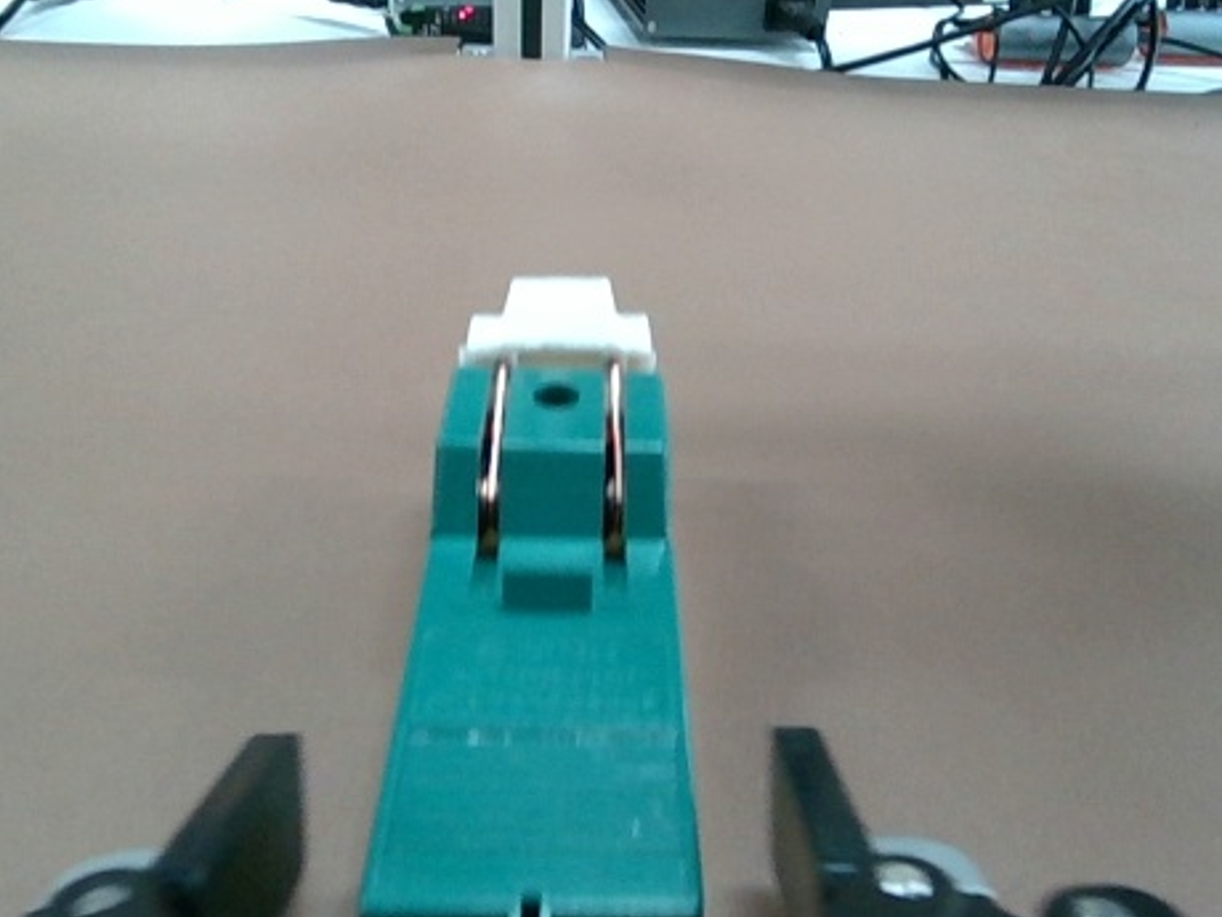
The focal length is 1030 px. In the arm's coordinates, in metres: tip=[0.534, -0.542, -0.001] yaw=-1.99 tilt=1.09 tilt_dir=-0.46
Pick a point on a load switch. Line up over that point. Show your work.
Load switch: at (543, 612)
Going straight down, the gripper lands at: (538, 770)
Gap right in the image ≈ 0.000 m
Gap up in the image ≈ 0.011 m
Image right, in the arm's axes = (cos(yaw), sin(yaw)) = (cos(-1.99), sin(-1.99)) = (-0.407, -0.913)
Image up, in the arm's axes = (-sin(yaw), cos(yaw)) = (0.913, -0.407)
Move = gap right × image right + gap up × image up = 0.000 × (-0.407, -0.913) + 0.011 × (0.913, -0.407) = (0.010, -0.004) m
New position = tip + move = (0.534, -0.542) + (0.010, -0.004) = (0.544, -0.546) m
Length of the move = √(0.010² + (-0.004)²) = 0.011 m
Lined up already (within 0.02 m)? 0.011 < 0.02, so yes
